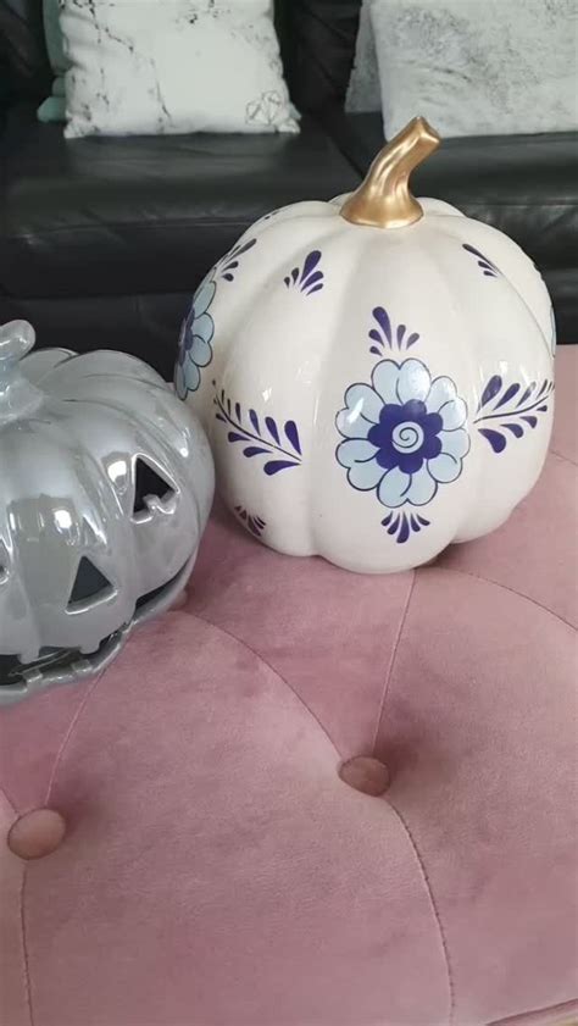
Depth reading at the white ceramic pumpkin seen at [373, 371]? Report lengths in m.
roughly 0.772 m

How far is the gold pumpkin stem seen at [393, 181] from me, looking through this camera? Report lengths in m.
roughly 0.809 m

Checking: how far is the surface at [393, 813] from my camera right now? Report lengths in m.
roughly 0.722 m

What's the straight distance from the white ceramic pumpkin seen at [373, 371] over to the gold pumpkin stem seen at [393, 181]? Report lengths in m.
roughly 0.117 m

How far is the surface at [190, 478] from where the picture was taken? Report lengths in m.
roughly 0.772 m

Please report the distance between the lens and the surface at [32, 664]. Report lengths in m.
roughly 0.772 m

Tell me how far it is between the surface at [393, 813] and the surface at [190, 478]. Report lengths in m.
roughly 0.205 m

